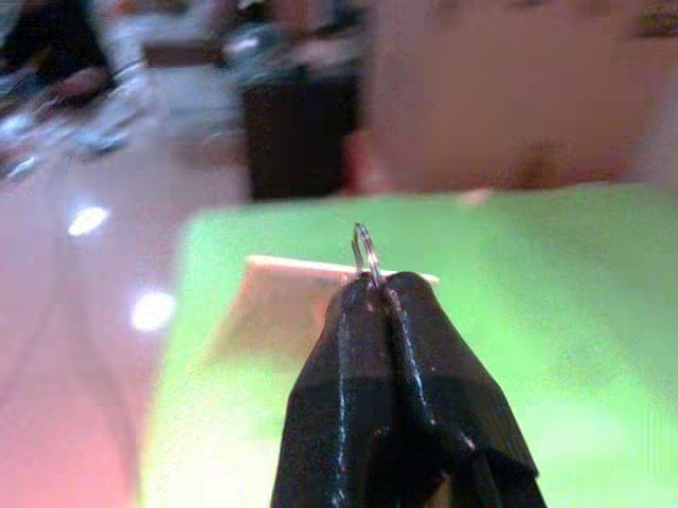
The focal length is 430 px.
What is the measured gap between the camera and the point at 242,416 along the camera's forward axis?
0.285 metres

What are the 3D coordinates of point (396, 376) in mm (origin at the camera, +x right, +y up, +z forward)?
(8, -18, 65)

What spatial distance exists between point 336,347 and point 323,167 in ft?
2.759

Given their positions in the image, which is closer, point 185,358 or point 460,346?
point 460,346

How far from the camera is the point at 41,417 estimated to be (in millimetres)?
804

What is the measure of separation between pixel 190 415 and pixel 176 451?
2.4cm

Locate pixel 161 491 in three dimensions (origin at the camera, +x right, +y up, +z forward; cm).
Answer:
(-10.4, -13.7, 24.6)

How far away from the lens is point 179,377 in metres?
0.305

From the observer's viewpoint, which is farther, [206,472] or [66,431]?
[66,431]

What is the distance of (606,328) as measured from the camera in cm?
37.3

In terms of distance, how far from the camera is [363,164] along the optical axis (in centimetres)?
76.3

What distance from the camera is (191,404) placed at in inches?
11.39

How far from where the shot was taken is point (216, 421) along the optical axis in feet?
0.923

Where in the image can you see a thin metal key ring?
[362,253]

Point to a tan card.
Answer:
(281, 302)

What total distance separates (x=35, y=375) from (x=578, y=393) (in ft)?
3.148

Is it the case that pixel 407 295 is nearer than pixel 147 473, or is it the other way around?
pixel 407 295

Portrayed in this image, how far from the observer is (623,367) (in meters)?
0.340

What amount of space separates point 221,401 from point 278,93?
64.8 centimetres
